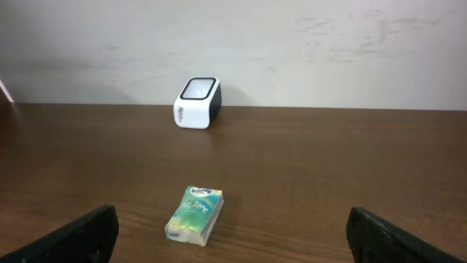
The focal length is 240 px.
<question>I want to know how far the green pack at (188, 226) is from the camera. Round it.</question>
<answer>28 centimetres</answer>
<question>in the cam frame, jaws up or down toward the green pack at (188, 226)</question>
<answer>down</answer>
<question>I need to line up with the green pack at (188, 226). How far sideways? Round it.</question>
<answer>left: 5 centimetres</answer>
